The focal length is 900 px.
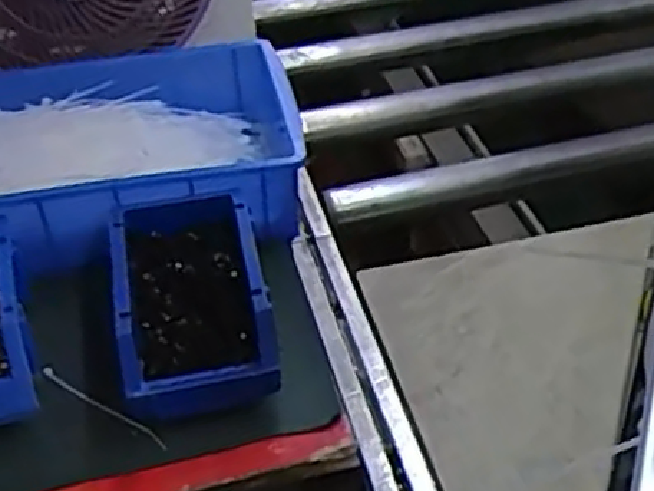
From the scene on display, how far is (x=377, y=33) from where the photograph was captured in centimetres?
111.7

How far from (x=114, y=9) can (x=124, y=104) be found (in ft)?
0.342

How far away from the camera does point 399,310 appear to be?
70.5 centimetres

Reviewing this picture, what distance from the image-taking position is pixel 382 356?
67.8 cm

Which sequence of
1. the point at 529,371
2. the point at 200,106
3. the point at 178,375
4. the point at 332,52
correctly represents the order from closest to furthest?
the point at 178,375
the point at 529,371
the point at 200,106
the point at 332,52

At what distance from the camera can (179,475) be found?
575 mm

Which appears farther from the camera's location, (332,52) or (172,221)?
(332,52)

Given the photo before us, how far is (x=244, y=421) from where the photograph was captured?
1.969 ft

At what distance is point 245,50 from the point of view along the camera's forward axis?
822 mm

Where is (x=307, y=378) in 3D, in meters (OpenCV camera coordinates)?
(-0.013, 0.091, 0.619)

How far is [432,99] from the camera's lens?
99.7 cm

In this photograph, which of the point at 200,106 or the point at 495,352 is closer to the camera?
the point at 495,352

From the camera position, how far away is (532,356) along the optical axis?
2.221 feet

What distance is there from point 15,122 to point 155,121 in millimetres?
119

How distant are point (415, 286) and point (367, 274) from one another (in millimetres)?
40

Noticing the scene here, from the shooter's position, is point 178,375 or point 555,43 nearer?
point 178,375

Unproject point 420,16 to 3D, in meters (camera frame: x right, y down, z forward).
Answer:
(0.122, -0.297, 1.160)

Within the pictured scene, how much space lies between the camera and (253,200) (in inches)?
27.66

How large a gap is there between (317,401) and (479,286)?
0.191 meters

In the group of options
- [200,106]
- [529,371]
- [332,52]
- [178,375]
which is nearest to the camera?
[178,375]

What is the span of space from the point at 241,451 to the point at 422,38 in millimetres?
671

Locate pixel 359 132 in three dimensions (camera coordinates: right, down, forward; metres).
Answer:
(0.036, -0.123, 0.982)

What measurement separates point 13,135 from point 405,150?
633 millimetres
